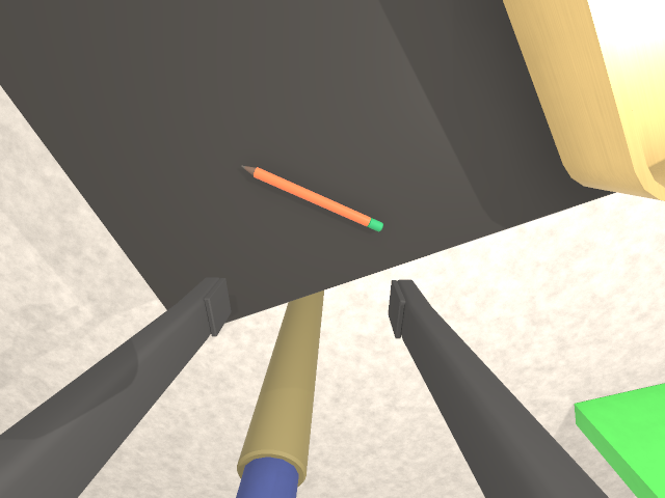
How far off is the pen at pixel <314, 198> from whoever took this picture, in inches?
approx. 8.5 inches
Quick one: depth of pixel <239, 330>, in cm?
approx. 123.3 centimetres
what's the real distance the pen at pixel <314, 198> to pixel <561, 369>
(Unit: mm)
approx. 1663 millimetres
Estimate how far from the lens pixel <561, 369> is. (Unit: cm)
approx. 127.9 centimetres
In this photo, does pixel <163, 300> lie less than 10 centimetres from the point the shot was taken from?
no
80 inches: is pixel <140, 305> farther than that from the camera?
no
